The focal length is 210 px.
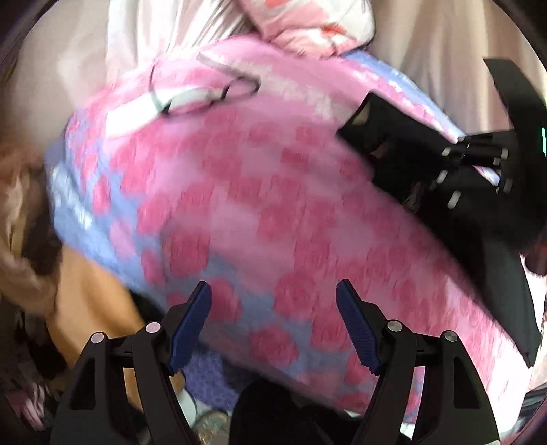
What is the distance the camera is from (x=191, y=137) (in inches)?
7.31

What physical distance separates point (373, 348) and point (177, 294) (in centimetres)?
13.5

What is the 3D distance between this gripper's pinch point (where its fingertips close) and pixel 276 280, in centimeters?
1.7

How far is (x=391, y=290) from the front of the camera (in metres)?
0.16

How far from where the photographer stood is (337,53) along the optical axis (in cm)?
35.4

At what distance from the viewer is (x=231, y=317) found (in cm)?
13.5

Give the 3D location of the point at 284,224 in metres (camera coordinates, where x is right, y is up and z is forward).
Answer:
(0.008, 0.004, 0.166)

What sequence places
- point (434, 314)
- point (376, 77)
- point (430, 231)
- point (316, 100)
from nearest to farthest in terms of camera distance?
point (434, 314) < point (430, 231) < point (316, 100) < point (376, 77)

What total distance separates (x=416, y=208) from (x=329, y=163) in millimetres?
108

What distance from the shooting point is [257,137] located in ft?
0.66

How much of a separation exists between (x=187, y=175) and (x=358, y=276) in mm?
167

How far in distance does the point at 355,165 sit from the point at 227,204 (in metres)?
0.14

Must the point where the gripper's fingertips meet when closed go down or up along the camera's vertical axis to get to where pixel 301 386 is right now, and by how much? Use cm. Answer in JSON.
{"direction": "down", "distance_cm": 8.5}

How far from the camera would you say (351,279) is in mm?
158

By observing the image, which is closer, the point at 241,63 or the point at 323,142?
the point at 323,142

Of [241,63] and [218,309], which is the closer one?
[218,309]

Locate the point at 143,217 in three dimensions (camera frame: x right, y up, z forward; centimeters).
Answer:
(-10.6, 1.0, 14.8)

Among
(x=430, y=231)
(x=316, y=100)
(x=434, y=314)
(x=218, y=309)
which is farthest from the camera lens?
(x=316, y=100)

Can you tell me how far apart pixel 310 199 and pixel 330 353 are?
0.13 metres

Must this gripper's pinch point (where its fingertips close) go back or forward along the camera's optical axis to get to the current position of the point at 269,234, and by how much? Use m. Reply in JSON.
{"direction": "forward", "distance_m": 0.030}

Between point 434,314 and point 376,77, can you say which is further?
point 376,77

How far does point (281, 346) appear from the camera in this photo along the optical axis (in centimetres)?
13.1

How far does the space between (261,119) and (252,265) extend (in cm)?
16.0

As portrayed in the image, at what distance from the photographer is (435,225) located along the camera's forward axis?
18.4 cm

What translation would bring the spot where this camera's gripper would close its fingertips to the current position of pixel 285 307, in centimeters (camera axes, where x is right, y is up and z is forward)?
(0.7, -2.0, 1.1)

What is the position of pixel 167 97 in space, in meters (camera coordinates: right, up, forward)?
(-0.139, 0.170, 0.207)

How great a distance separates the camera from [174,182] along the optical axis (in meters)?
0.16
